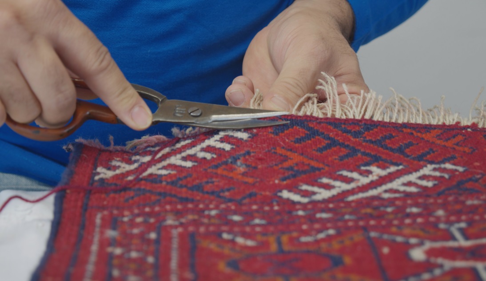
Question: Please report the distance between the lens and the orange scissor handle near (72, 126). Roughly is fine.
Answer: approx. 43cm

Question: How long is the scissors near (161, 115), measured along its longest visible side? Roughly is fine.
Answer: approx. 20cm

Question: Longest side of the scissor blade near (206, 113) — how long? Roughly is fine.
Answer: approx. 10cm

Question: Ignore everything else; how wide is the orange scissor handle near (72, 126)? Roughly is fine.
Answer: approx. 4cm

